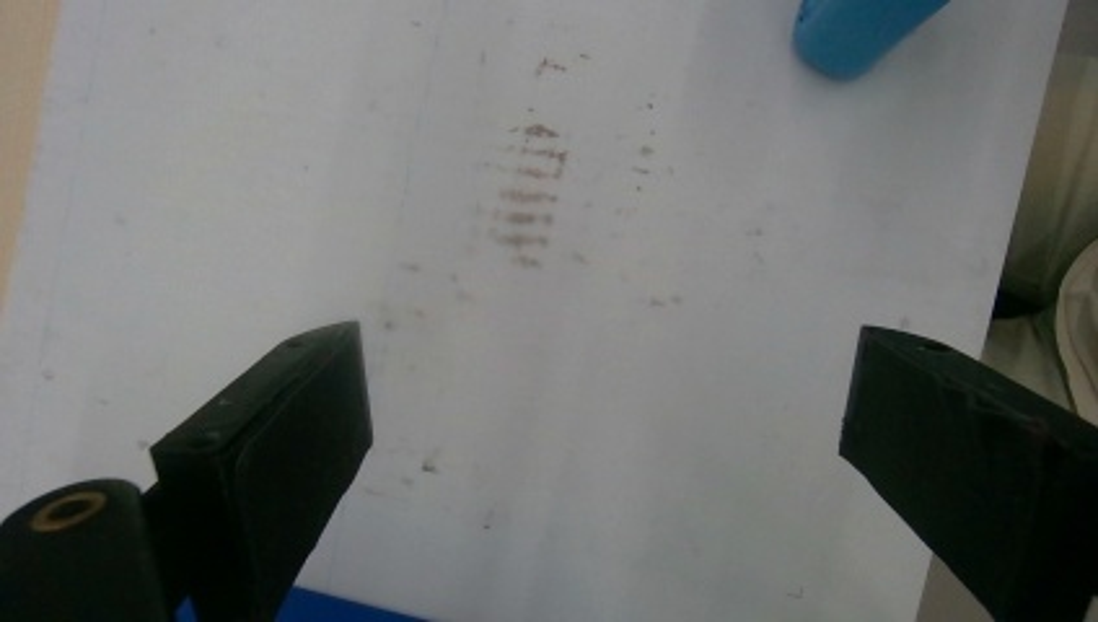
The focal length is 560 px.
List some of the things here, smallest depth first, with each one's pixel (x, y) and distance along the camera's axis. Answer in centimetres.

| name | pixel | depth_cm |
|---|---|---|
| blue plastic object | [842, 40] | 24.5 |
| white fabric | [1078, 296] | 39.0 |

